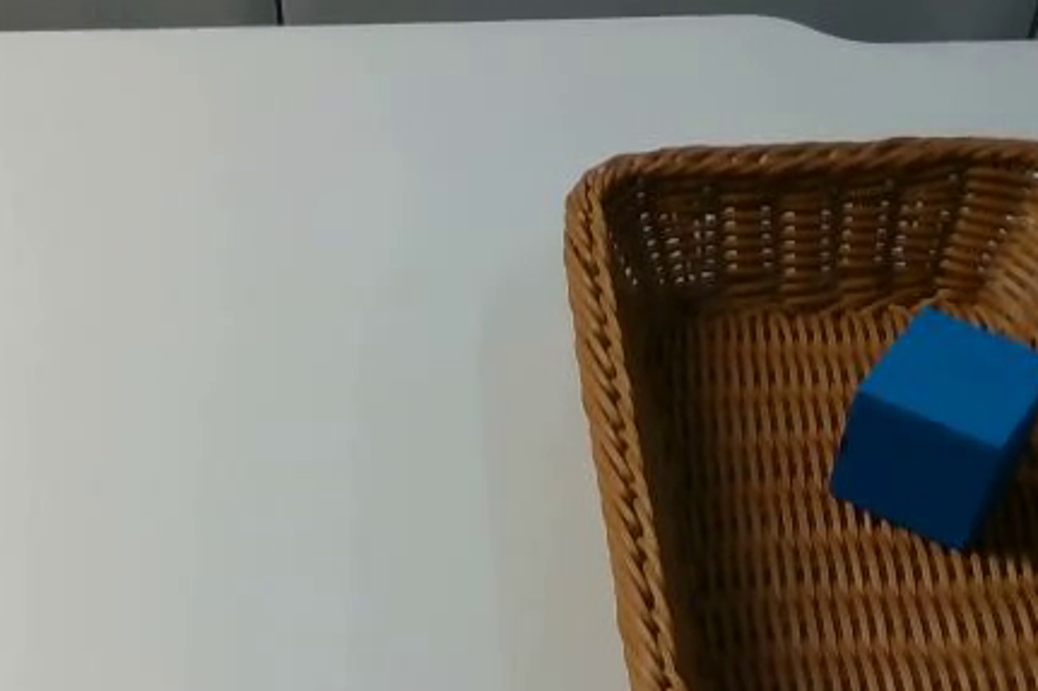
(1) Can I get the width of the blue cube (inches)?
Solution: 2.1 inches.
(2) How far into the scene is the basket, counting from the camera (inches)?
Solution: 17.3 inches.
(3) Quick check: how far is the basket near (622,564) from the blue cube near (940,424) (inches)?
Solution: 4.7 inches.
